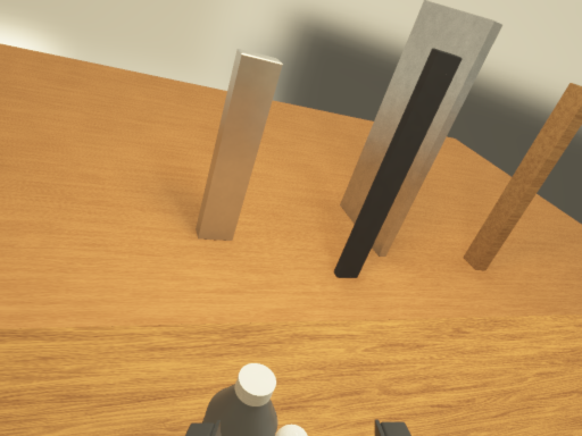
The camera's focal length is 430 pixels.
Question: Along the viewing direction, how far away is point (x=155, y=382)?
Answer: Approx. 488 millimeters

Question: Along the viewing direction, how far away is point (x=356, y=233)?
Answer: Approx. 2137 millimeters

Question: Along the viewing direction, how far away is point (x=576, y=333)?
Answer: Approx. 857 millimeters

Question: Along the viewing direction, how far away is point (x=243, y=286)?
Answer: Approx. 1992 millimeters

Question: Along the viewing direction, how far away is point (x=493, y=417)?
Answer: Approx. 598 millimeters

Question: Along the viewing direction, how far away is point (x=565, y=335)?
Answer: Approx. 837 millimeters

